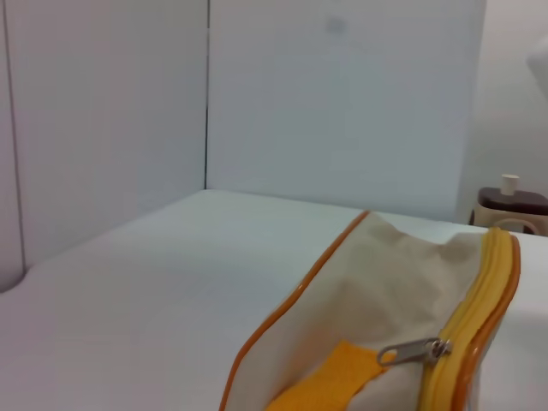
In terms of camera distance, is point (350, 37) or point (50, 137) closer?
point (50, 137)

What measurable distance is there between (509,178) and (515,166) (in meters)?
0.064

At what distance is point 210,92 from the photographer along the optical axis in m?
0.869

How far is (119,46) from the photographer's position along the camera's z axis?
0.627 meters

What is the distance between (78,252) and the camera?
584 millimetres

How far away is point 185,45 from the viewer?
0.782 m

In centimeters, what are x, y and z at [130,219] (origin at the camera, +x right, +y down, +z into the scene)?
(-18.4, 1.6, 69.8)

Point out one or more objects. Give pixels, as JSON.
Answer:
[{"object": "bag", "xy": [377, 283]}]

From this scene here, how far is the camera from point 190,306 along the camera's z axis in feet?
1.549

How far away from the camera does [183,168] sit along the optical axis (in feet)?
2.718

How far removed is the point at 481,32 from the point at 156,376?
2.054 ft

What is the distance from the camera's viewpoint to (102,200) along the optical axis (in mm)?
633

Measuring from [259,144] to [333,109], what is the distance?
0.450ft

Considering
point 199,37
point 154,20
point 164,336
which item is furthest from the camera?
point 199,37

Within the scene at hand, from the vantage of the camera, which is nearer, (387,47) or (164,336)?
(164,336)

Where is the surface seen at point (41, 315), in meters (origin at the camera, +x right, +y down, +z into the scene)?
(-0.190, 0.091, 0.442)

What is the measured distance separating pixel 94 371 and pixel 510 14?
97.62 inches

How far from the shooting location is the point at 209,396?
13.77 inches
